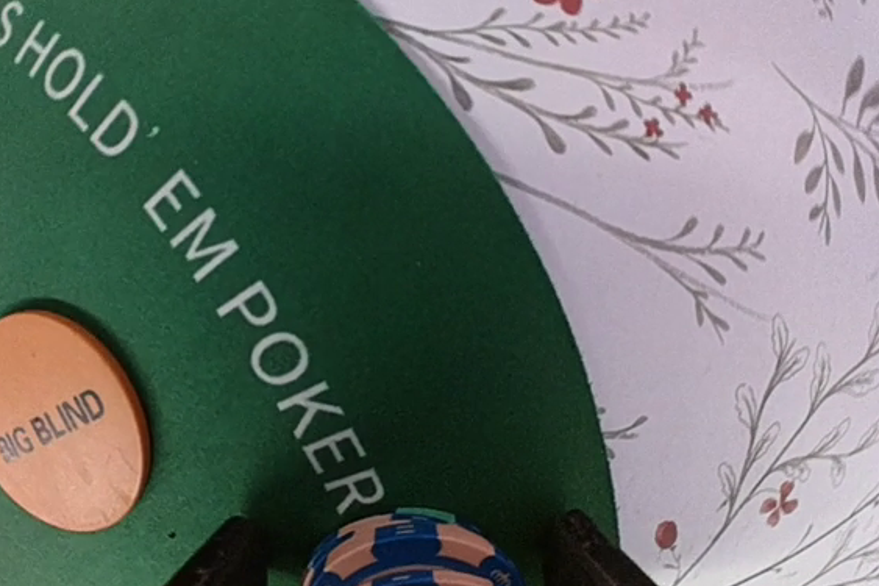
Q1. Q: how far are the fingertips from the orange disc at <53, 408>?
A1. Estimated at 74 millimeters.

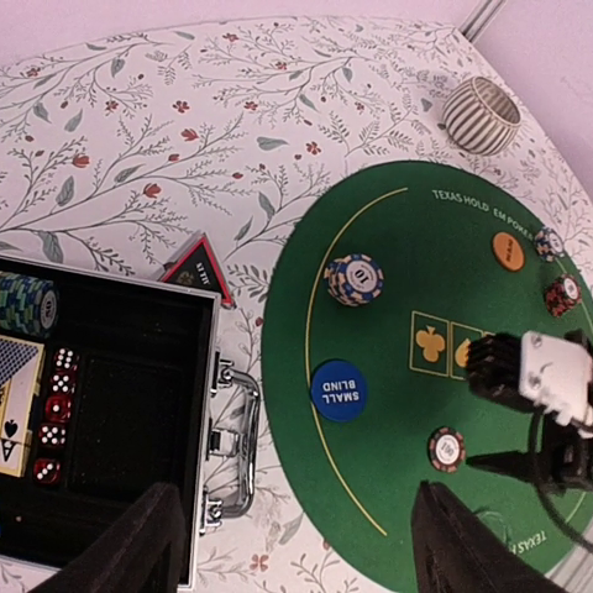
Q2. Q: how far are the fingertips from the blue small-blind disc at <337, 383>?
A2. Estimated at 236 millimeters.

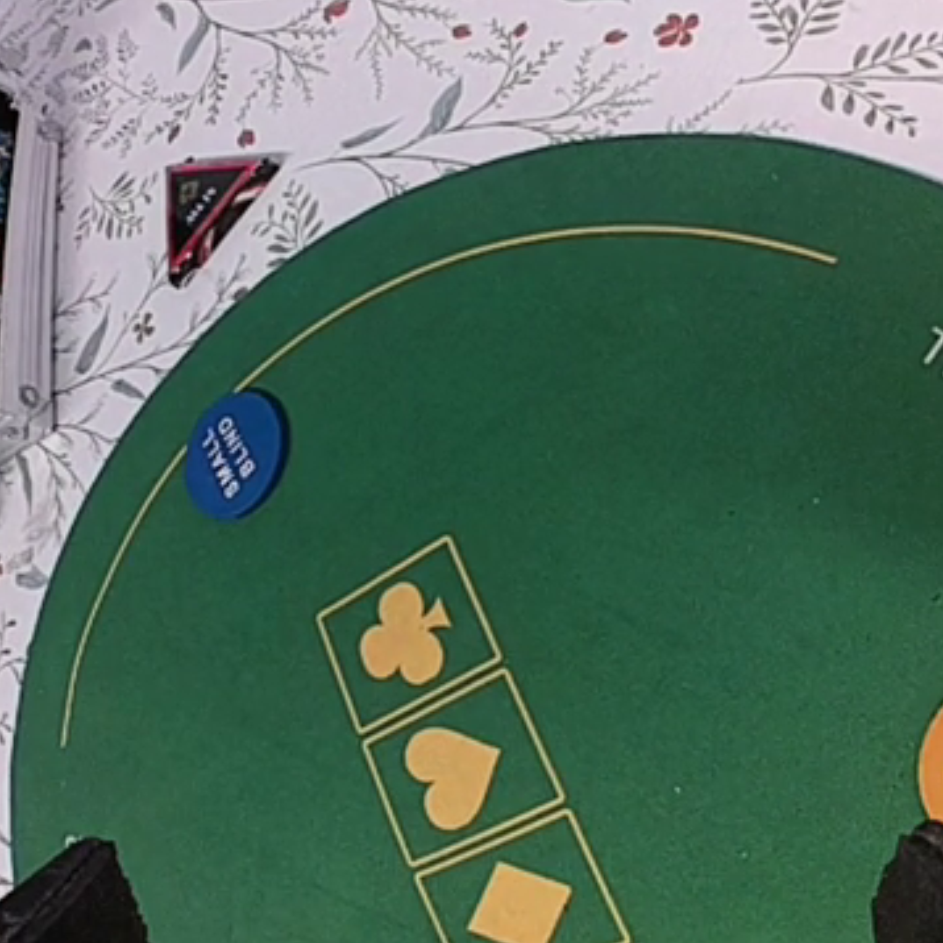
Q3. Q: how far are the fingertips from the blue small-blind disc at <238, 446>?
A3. Estimated at 251 millimeters.

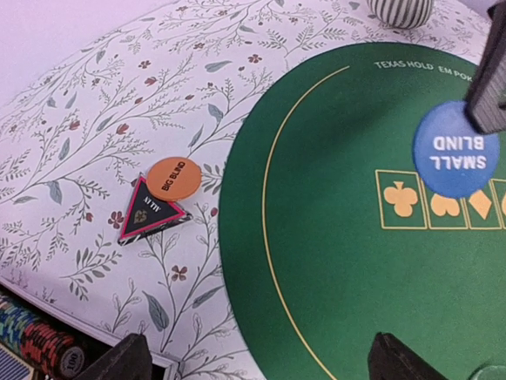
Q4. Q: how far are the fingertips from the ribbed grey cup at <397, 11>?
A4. Estimated at 430 millimeters.

